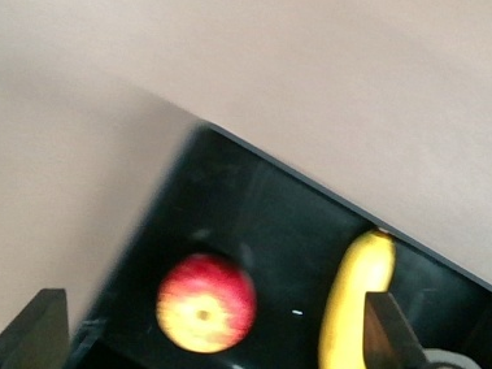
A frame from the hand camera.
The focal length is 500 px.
From this photo, how wide is the apple, in cm? A rough figure will do. Spell it out. eight centimetres
Give me the range from the camera to the apple. Report lengths in cm. A rough figure will do. Spell it out. thirty-eight centimetres
From this vantage point, how far off is the banana, in cm? A rough figure will do. Spell it out. forty-two centimetres
